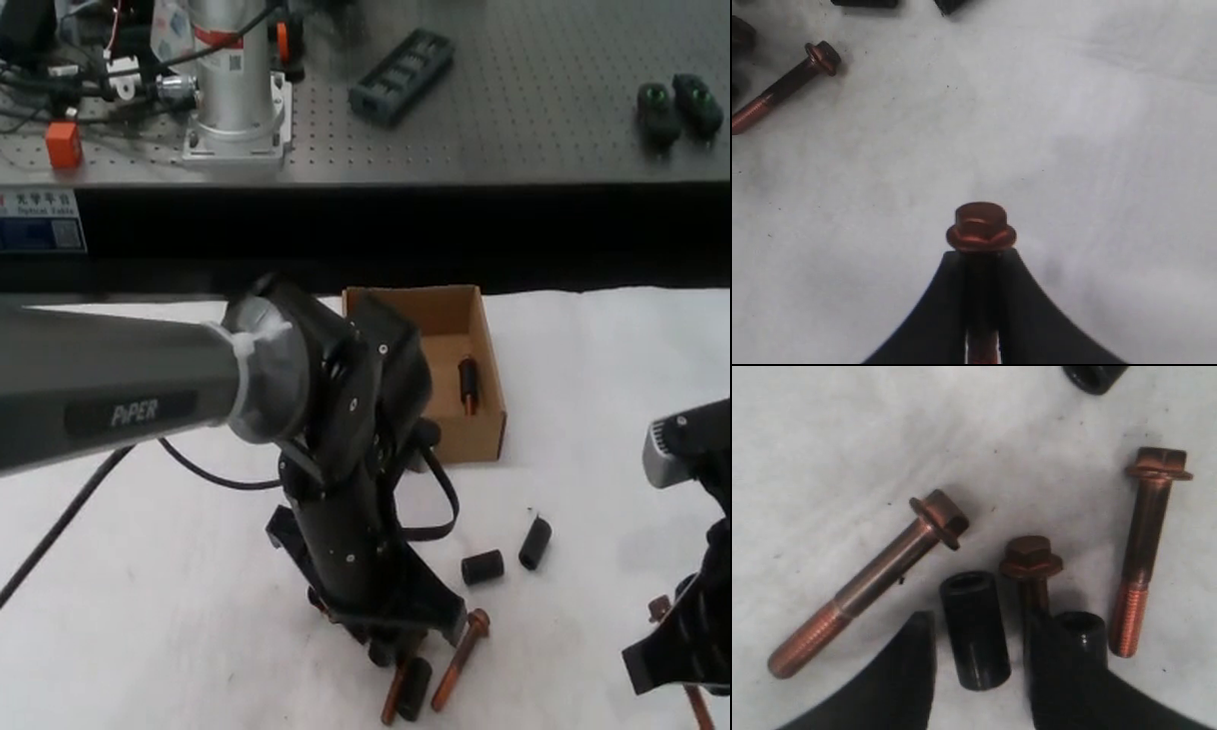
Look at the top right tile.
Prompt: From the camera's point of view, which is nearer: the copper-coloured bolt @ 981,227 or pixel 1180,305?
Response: It looks like the copper-coloured bolt @ 981,227 is nearer.

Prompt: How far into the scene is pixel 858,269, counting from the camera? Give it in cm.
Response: Estimated at 20.4 cm.

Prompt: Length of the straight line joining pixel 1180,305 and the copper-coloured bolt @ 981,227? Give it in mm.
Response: I get 158 mm.

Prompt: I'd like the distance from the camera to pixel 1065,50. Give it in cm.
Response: That's 20.0 cm.

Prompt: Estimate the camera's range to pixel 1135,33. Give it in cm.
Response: Roughly 19.9 cm.

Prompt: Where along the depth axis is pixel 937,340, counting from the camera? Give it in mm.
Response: Maybe 73 mm.

